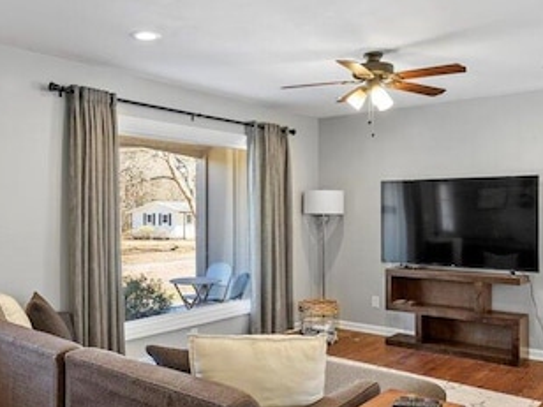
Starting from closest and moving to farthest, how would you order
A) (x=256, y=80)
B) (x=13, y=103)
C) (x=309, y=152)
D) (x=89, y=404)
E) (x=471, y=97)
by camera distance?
(x=89, y=404), (x=13, y=103), (x=256, y=80), (x=471, y=97), (x=309, y=152)

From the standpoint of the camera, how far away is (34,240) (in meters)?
3.64

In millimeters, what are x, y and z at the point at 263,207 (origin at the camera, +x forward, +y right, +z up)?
(5497, -94, -36)

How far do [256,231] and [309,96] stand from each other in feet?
4.74

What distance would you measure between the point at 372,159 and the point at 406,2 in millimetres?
3284

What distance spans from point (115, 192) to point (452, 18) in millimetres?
2580

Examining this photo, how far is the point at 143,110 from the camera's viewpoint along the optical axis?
4.43m

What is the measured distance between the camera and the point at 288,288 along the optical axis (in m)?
5.79

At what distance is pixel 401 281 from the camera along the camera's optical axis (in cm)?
573

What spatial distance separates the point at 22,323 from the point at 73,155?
1311 millimetres

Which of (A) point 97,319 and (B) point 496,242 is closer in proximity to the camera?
(A) point 97,319

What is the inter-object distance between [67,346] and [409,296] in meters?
4.12

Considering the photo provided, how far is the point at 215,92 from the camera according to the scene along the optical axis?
503 cm

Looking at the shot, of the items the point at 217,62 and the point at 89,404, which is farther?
the point at 217,62

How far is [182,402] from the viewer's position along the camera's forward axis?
1.84 meters

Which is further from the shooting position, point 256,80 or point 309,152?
point 309,152

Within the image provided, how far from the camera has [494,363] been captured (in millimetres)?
4969

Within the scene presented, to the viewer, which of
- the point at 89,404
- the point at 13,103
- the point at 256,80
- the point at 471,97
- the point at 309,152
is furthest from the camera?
the point at 309,152

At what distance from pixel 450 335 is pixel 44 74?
4443mm

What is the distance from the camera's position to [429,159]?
18.9ft

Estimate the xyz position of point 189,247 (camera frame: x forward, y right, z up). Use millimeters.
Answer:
(5525, -858, -455)

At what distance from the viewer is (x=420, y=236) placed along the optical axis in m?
5.53

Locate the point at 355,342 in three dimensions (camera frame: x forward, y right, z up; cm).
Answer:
(574, 86, -146)
